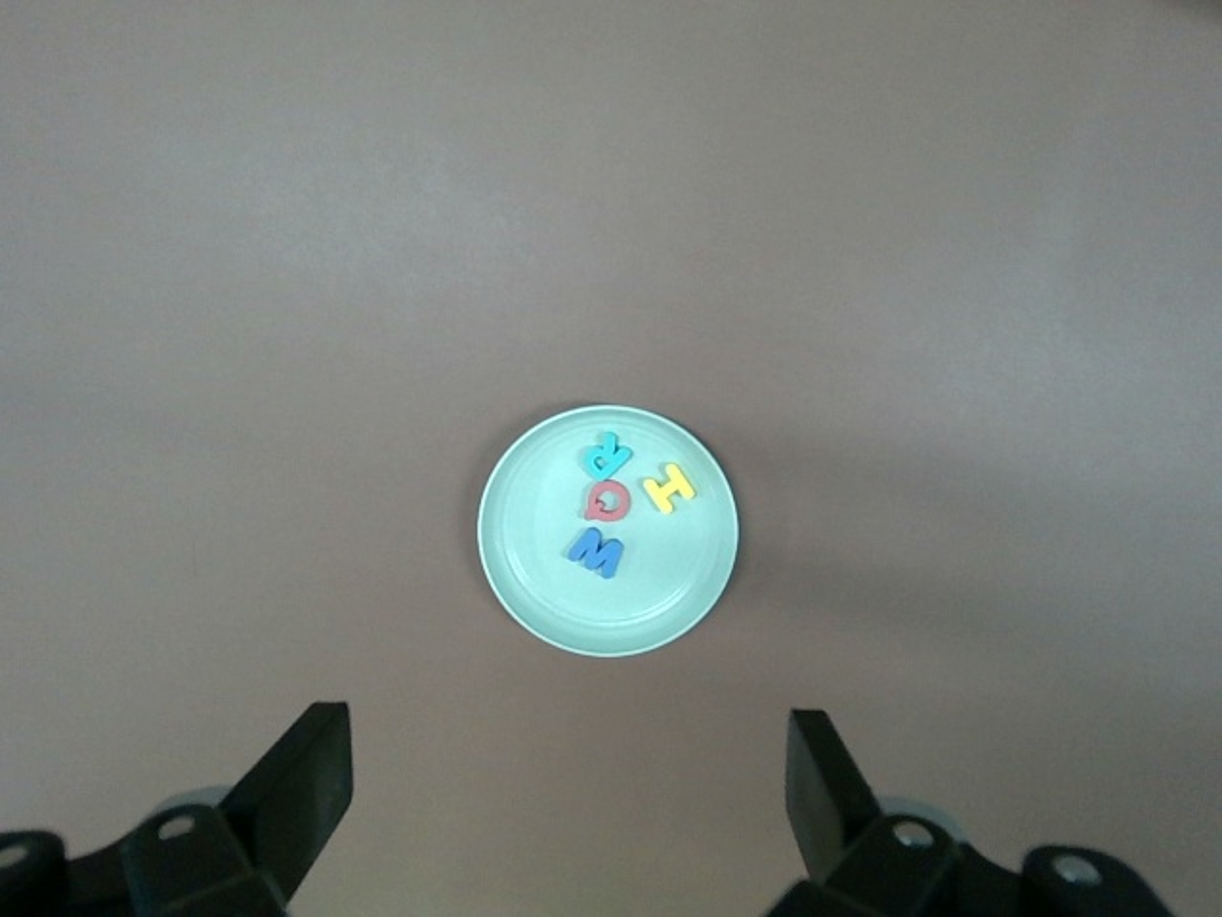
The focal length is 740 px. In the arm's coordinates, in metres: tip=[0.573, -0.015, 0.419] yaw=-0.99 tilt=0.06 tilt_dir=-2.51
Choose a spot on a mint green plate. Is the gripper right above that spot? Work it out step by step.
Mint green plate: pixel (669, 577)
Spot straight below the gripper: (602, 468)
Gap right in the picture ≈ 0.051 m
Gap up in the picture ≈ -0.091 m
Picture right, in the arm's axes = (cos(yaw), sin(yaw)) = (cos(-0.99), sin(-0.99)) = (0.549, -0.836)
Picture up, in the arm's axes = (-sin(yaw), cos(yaw)) = (0.836, 0.549)
Move = gap right · picture right + gap up · picture up = 0.051 · (0.549, -0.836) + (-0.091) · (0.836, 0.549) = (-0.048, -0.093) m
Goal = tip + move = (0.573, -0.015) + (-0.048, -0.093) = (0.525, -0.108) m
Distance to move = √((-0.048)² + (-0.093)²) = 0.105 m
Lined up (within 0.02 m)? 0.105 ≥ 0.02, so no
